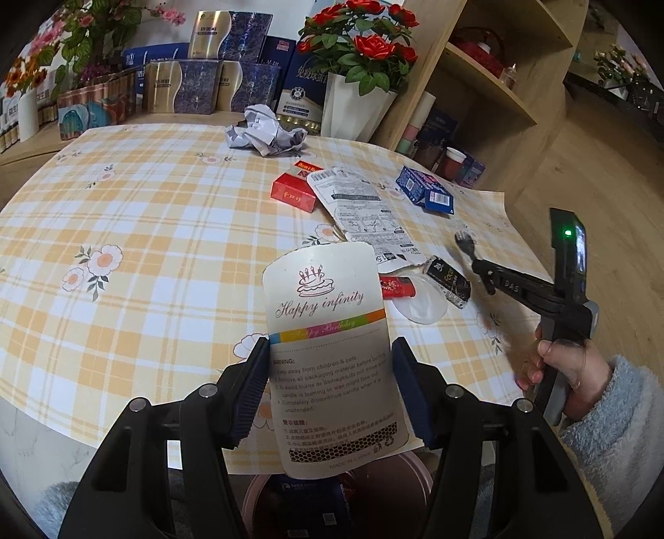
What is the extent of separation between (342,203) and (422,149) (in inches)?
21.22

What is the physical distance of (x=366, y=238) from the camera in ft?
0.89

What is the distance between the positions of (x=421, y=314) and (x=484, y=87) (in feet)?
2.53

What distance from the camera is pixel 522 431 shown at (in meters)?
0.05

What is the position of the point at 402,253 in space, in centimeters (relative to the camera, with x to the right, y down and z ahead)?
(8.2, -2.5, 28.3)

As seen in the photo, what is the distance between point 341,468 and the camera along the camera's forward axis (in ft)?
0.32

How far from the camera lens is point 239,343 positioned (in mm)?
171

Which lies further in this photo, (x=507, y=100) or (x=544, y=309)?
(x=507, y=100)

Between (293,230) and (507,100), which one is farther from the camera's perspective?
(507,100)

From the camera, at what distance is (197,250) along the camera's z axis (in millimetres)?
211

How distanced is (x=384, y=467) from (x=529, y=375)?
0.27m

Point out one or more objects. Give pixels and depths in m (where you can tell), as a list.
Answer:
- pinkish trash bin [340,497]
- black packet [450,282]: 0.278 m
- blue box [425,190]: 0.405 m
- red box [292,193]: 0.291 m
- checked tablecloth [145,248]: 0.191 m
- small red packet [396,287]: 0.239 m

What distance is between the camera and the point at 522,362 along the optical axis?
9.94 inches

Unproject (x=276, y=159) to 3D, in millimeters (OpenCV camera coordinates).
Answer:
(-89, -191, 382)

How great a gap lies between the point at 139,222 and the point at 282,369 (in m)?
0.23

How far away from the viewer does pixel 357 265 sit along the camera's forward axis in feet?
0.40

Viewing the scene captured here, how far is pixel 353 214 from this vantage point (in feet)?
0.94

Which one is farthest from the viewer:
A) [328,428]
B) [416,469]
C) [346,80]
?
[346,80]
